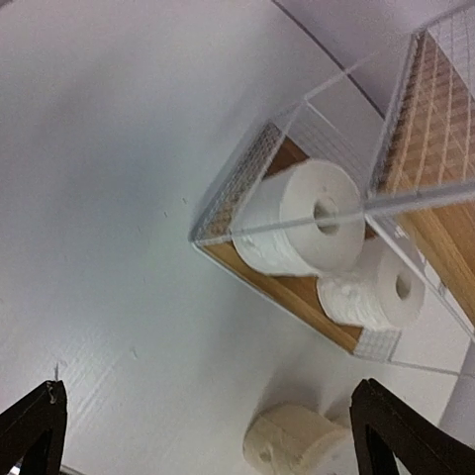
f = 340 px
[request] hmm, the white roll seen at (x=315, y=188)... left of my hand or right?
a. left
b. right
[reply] b.
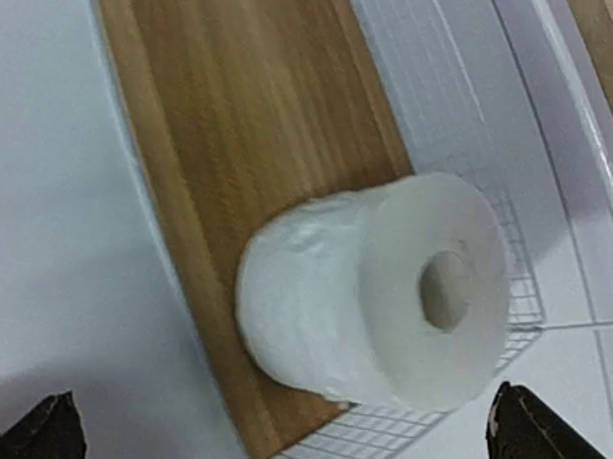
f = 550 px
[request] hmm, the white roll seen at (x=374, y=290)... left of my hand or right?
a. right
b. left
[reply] a.
